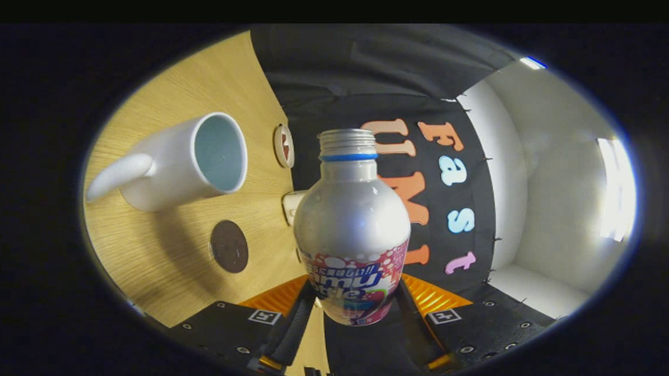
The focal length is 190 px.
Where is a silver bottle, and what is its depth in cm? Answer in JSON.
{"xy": [352, 220], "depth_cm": 8.6}
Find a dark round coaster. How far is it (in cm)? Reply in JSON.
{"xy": [227, 238], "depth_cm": 23.9}
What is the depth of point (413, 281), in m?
0.123
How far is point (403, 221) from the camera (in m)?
0.097
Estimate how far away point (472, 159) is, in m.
0.843
